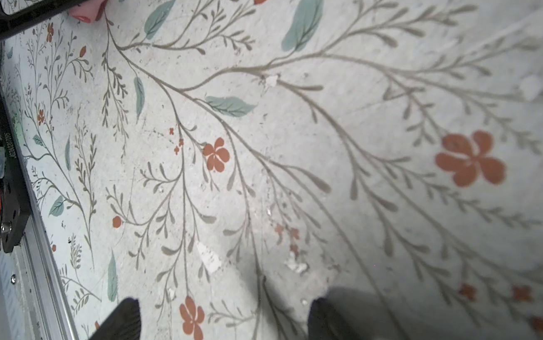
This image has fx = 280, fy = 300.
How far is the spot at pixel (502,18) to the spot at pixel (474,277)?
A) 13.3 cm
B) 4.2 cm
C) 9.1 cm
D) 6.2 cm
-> D) 6.2 cm
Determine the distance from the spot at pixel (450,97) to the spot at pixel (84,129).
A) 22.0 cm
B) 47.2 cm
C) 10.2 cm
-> A) 22.0 cm
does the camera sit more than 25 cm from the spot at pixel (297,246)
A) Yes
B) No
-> B) No
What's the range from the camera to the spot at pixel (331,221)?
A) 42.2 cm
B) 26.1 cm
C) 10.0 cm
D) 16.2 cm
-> C) 10.0 cm
